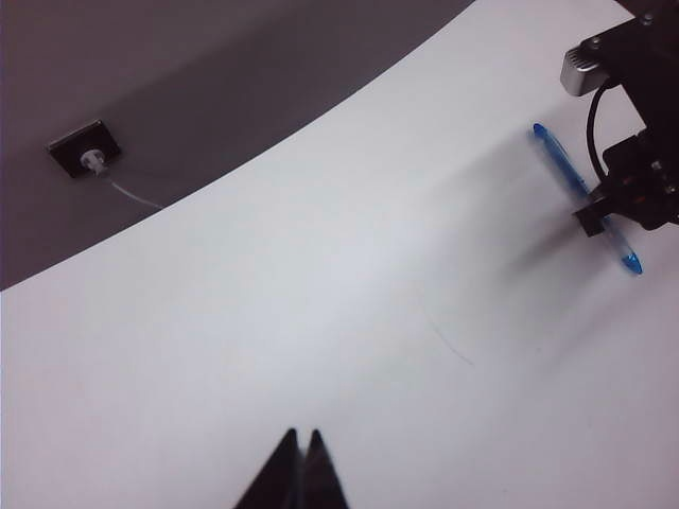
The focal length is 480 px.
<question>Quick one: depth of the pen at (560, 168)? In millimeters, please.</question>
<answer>approximately 425 millimeters</answer>
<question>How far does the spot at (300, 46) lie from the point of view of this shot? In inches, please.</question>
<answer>approximately 34.5 inches</answer>
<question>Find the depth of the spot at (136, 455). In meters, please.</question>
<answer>approximately 0.321 meters</answer>
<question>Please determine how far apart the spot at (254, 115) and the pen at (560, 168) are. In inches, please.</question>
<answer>approximately 25.8 inches</answer>
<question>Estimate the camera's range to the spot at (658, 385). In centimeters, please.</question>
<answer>approximately 35.9 centimeters</answer>
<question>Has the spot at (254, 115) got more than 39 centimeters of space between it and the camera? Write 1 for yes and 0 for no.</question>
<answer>1</answer>
